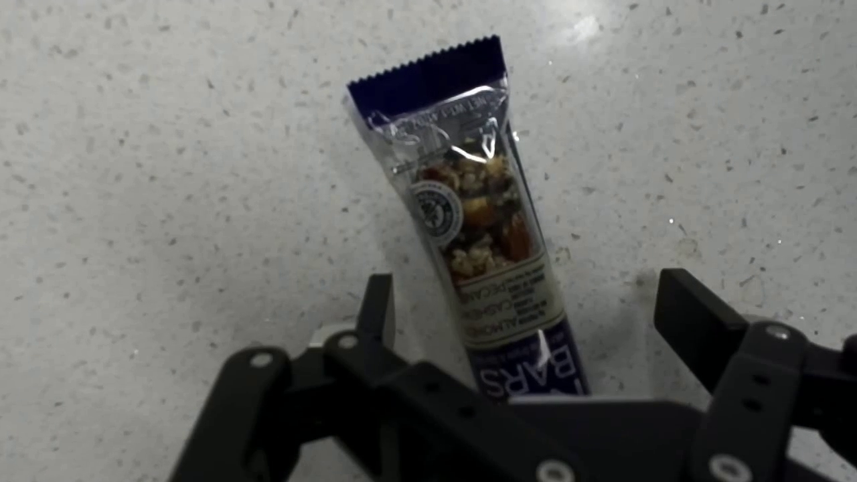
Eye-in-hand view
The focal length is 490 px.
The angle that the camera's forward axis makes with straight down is 12 degrees.
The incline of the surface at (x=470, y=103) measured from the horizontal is 11 degrees.
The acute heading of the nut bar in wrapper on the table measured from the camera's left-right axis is 74 degrees.
